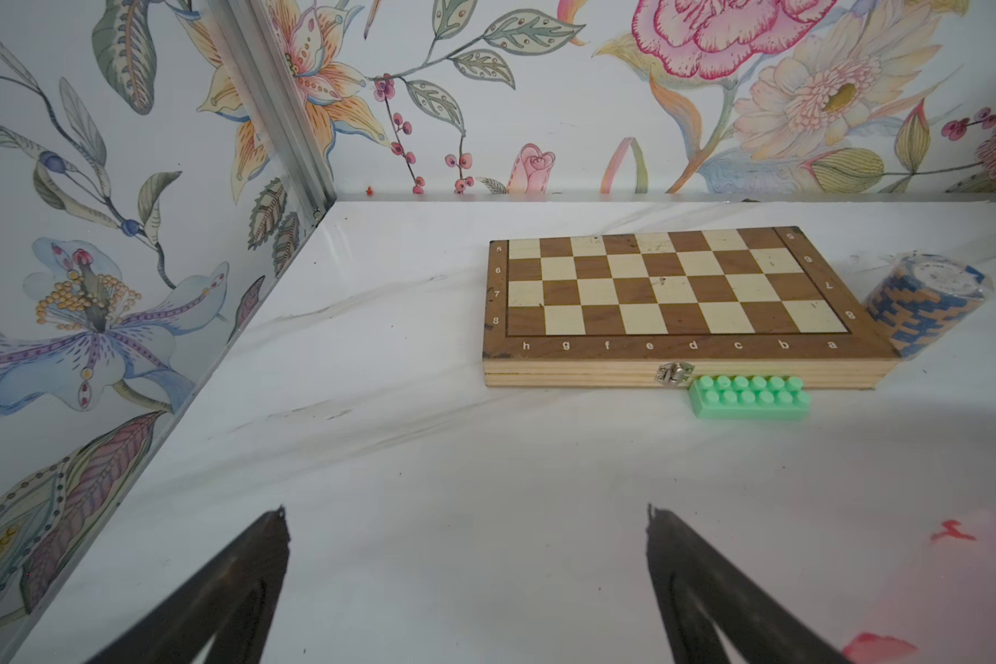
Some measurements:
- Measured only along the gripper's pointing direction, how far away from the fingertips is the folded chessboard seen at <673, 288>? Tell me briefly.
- The folded chessboard seen at <673, 288>: 17.7 centimeters.
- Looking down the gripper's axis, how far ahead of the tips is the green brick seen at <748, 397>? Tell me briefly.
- Roughly 11.2 centimeters ahead of the tips.
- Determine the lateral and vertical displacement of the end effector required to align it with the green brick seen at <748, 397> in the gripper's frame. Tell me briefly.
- The gripper should go 16.3 centimeters right and 4.5 centimeters down.
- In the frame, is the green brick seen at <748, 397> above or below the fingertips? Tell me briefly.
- In the frame, the green brick seen at <748, 397> is above the fingertips.
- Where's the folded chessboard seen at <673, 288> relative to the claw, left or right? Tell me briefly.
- Confirmed: right.
